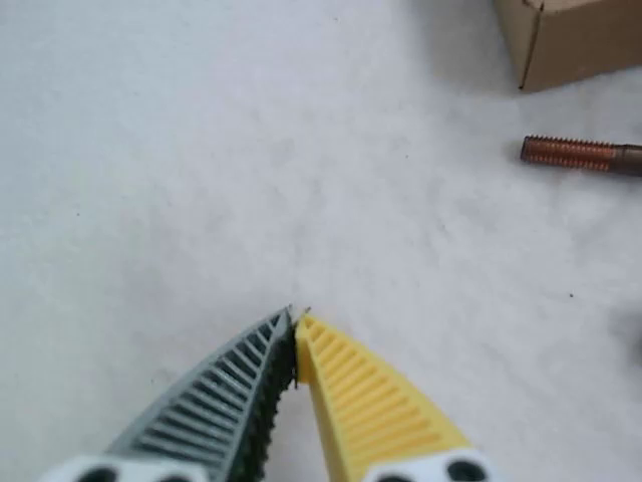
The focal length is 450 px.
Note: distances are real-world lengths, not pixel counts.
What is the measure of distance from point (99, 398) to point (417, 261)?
0.429 feet

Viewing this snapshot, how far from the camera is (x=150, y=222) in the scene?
19.4cm

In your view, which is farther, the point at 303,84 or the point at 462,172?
the point at 303,84

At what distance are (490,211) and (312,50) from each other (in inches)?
4.09

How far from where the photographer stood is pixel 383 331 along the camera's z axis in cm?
14.9

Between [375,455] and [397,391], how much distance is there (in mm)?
18

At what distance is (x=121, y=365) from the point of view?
0.176m

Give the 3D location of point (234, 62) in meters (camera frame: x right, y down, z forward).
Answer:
(-0.040, -0.082, 0.208)

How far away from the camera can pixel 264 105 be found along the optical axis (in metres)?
0.195

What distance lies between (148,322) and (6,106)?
167mm

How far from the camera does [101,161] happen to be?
0.214 m

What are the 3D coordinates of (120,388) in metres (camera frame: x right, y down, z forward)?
(-0.076, 0.056, 0.173)

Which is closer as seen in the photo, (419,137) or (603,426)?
(603,426)

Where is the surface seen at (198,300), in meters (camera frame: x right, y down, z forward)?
(-0.048, 0.023, 0.175)

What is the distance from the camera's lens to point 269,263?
0.558 ft

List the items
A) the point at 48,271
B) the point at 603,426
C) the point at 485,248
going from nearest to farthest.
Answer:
1. the point at 603,426
2. the point at 485,248
3. the point at 48,271

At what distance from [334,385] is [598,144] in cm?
11.2

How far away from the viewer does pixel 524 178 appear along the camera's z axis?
151mm

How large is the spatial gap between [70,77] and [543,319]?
25.0 cm

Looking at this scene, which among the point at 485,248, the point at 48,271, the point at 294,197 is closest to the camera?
the point at 485,248

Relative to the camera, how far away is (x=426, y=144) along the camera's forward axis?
166 millimetres

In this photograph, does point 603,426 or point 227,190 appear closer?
point 603,426

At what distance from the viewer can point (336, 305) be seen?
157 mm
